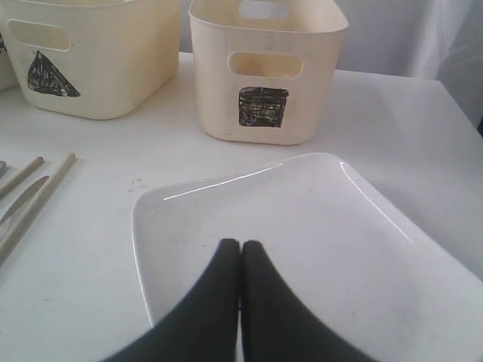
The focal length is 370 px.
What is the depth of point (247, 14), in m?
0.645
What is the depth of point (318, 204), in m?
0.383
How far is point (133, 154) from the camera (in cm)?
44.5
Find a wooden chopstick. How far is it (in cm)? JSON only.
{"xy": [23, 222], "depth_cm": 34.0}
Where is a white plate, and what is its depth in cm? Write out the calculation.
Position in the image: (359, 264)
Opposite edges: (133, 219), (476, 278)
Apparent span = sqrt((476 - 133)**2 + (278 - 219)**2) = 348 px
Actual span ~ 29.8 cm
Depth = focal length * actual span / apparent span = 370 * 29.8 / 348 = 31.7 cm
